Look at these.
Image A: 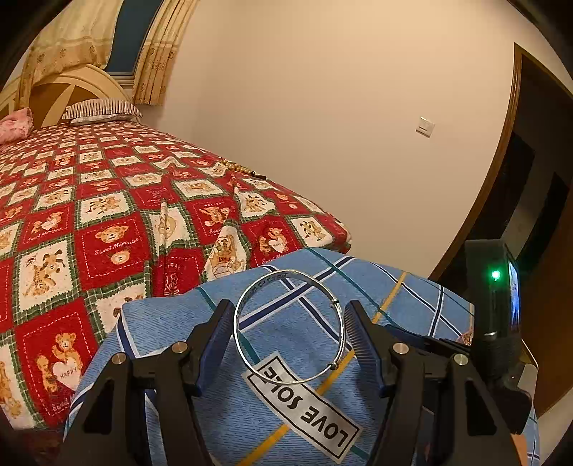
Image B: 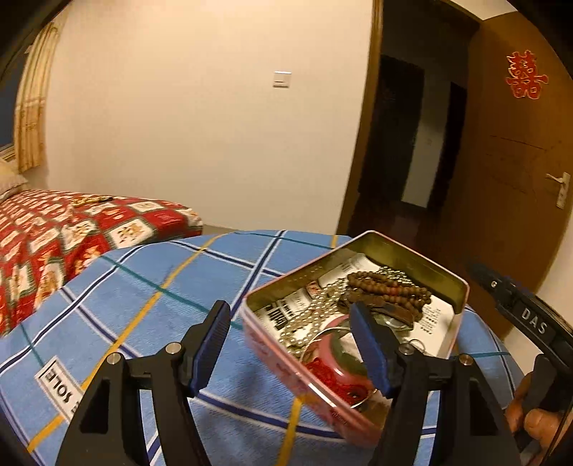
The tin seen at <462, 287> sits 19 cm from the camera.
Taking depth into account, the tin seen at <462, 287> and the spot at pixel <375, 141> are 274 cm apart.
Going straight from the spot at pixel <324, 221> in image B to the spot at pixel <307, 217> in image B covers 11 cm.
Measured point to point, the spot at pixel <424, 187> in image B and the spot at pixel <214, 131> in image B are 277 cm apart.
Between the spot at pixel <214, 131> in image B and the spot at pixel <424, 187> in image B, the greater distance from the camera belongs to the spot at pixel <424, 187> in image B.
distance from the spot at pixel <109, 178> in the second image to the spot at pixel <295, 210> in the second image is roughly 154 cm
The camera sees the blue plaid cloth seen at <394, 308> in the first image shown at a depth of 25 cm.
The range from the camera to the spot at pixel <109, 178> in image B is 129 cm.
